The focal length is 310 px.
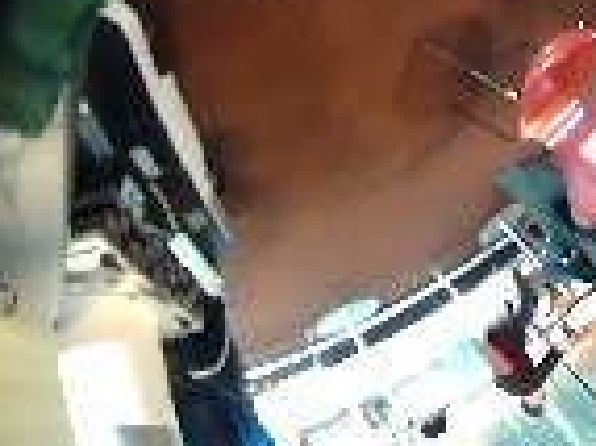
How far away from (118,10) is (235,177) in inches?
30.13

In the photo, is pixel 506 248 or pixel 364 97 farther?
pixel 506 248

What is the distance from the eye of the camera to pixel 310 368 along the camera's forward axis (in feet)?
10.525

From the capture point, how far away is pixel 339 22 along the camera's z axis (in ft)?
2.604

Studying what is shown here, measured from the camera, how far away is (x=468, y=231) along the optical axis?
249.0 centimetres

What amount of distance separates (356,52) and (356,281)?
5.761ft

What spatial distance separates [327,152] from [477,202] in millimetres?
1505

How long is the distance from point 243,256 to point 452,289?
2.321m

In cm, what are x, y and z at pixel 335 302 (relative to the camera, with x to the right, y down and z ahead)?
(26.7, 61.4, 250.2)

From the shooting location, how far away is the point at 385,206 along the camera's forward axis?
1.676 metres

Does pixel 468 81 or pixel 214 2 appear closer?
pixel 214 2

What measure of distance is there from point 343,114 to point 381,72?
20.8 centimetres

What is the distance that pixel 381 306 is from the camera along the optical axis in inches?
120.69

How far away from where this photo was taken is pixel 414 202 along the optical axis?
5.719 feet

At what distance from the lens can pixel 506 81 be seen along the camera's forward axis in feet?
3.873

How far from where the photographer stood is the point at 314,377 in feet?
10.620

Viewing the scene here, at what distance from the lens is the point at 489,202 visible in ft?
7.217

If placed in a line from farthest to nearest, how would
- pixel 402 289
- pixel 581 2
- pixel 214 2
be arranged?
pixel 402 289 > pixel 581 2 > pixel 214 2

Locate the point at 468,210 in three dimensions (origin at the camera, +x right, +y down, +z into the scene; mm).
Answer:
(1254, -34, 2144)

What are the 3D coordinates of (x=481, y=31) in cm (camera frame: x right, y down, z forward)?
(70.4, -72.8, 91.6)

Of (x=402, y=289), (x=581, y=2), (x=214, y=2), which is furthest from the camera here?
(x=402, y=289)

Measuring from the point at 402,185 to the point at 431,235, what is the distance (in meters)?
0.825

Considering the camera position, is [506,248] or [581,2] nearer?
[581,2]
